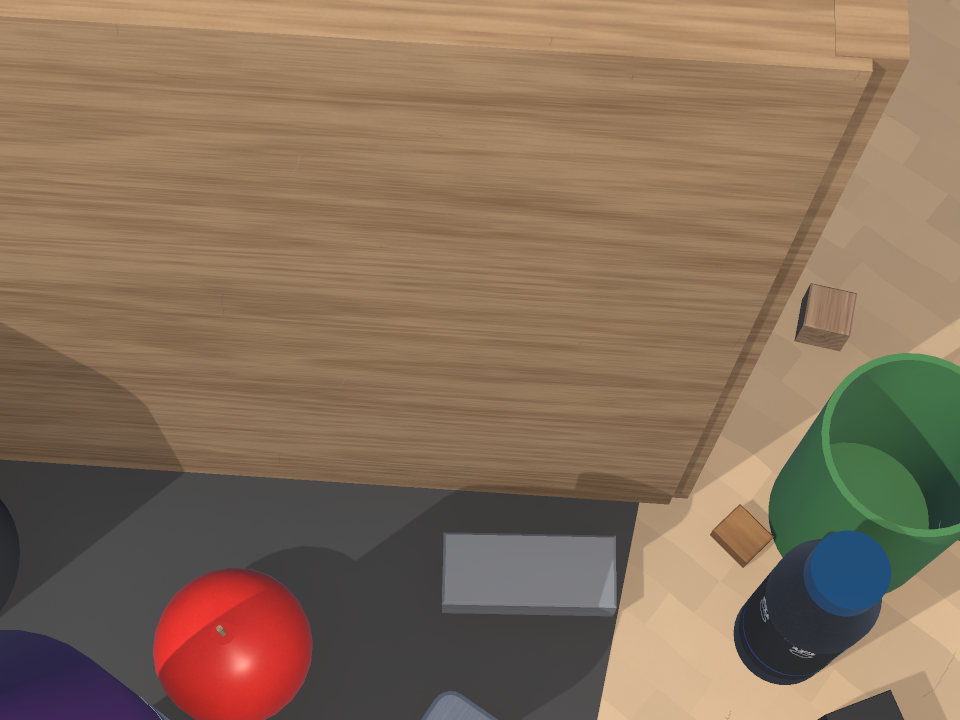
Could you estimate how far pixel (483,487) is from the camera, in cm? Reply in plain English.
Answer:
I'd estimate 71 cm.
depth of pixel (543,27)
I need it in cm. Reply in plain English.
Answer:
It's 37 cm away.
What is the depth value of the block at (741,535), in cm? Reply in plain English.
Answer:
I'd say 70 cm.
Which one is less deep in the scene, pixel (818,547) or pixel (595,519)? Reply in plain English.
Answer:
Pixel (818,547) is in front.
